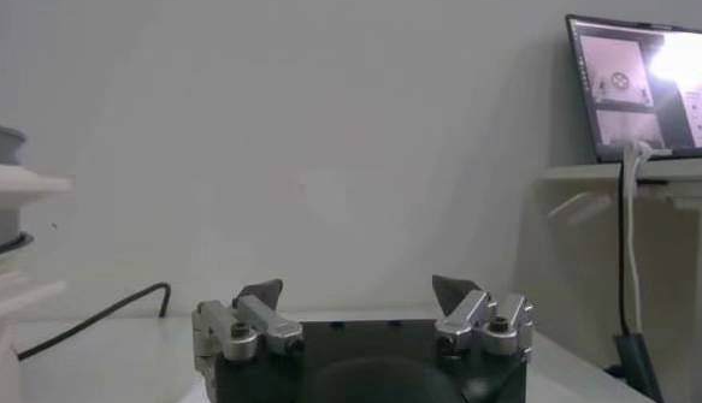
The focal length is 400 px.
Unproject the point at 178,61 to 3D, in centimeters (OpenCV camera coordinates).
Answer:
(-23.6, -19.1, 53.9)

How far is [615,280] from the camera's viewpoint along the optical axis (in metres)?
0.678

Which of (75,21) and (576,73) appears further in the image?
(576,73)

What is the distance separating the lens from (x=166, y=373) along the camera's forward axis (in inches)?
15.40

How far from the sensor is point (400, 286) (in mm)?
616

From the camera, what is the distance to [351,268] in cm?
60.1

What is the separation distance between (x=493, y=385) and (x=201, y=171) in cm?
50.3

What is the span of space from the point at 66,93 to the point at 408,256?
1.729ft

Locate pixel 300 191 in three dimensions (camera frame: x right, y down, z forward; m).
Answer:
(-0.074, -0.014, 0.580)

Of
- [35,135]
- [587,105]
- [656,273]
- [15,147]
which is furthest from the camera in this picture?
[656,273]

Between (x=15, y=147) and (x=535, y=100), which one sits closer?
(x=15, y=147)

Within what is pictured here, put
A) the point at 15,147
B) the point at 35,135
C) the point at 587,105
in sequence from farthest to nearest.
the point at 587,105, the point at 35,135, the point at 15,147

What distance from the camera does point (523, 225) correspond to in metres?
0.648

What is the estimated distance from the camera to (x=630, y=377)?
42.8cm

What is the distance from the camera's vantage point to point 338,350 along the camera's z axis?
5.89 inches

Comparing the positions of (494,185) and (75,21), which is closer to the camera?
(75,21)

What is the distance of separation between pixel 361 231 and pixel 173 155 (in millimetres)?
288

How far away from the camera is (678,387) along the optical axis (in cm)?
70.9

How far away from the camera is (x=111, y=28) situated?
1.704ft

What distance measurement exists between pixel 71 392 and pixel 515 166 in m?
0.637

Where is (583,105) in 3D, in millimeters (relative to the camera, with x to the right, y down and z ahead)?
(352, -146, 598)

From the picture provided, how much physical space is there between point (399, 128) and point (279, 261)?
0.878 feet

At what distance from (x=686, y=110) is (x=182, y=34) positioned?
77.8cm
